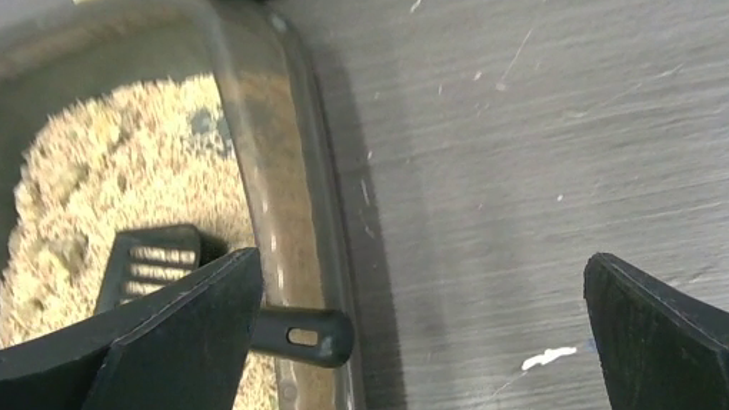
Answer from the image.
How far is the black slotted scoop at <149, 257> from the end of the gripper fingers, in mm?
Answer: 271 mm
